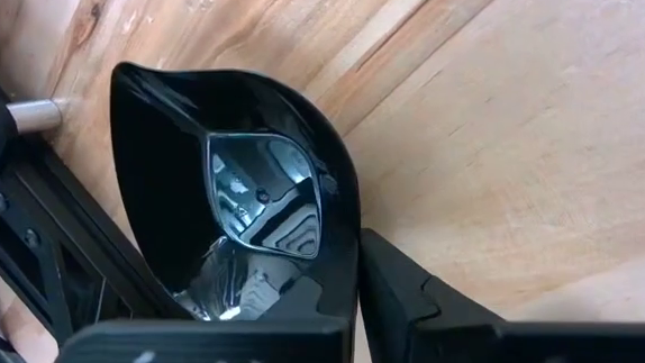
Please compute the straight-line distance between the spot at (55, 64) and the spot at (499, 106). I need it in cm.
The distance is about 15.9 cm.

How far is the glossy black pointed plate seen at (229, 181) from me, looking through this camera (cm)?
I'd say 11.8 cm.

